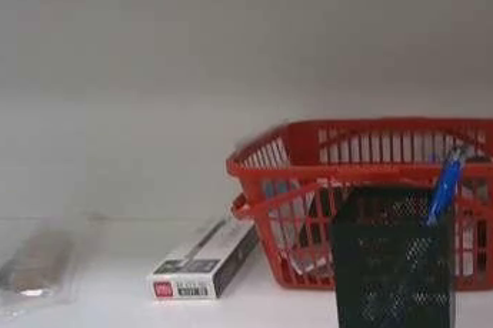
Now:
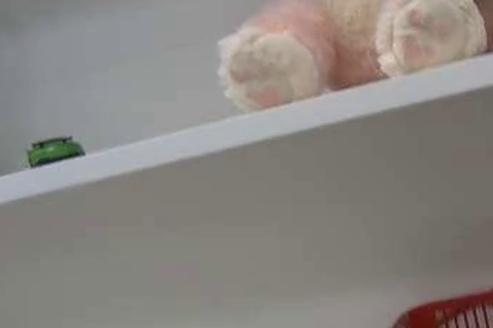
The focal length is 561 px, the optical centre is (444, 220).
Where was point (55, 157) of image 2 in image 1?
out of view
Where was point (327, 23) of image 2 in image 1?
out of view
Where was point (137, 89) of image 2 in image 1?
out of view
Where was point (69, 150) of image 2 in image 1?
out of view
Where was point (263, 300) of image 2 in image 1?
[133, 88]
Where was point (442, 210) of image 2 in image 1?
[341, 20]
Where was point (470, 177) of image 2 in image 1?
out of view
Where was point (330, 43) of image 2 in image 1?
out of view
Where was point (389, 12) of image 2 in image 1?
out of view
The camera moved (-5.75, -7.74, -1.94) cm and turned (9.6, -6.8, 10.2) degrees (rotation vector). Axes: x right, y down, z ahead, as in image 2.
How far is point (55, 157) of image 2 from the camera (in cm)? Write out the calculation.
Same point in image 1: out of view, so can't triangulate
Depth by eye ≈ 45.2 cm
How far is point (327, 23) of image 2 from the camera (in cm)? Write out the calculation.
Same point in image 1: out of view, so can't triangulate
Depth by eye ≈ 42.7 cm
